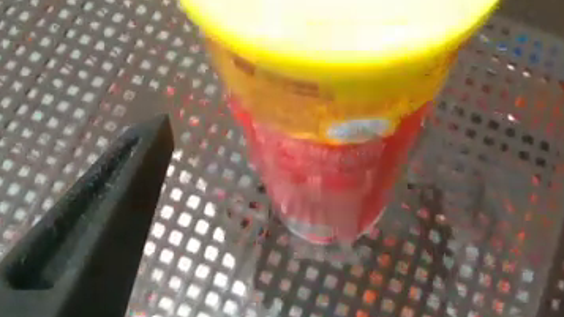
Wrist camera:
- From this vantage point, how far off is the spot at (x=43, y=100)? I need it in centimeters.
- ~33.6 centimeters
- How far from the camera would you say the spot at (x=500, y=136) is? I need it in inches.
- ~11.7 inches
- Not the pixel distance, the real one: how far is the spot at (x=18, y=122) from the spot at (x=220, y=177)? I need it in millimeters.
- ~131 millimeters
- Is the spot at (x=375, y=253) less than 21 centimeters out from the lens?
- no
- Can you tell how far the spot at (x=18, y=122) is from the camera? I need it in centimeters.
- ~33.3 centimeters
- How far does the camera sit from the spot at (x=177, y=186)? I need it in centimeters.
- ~31.4 centimeters
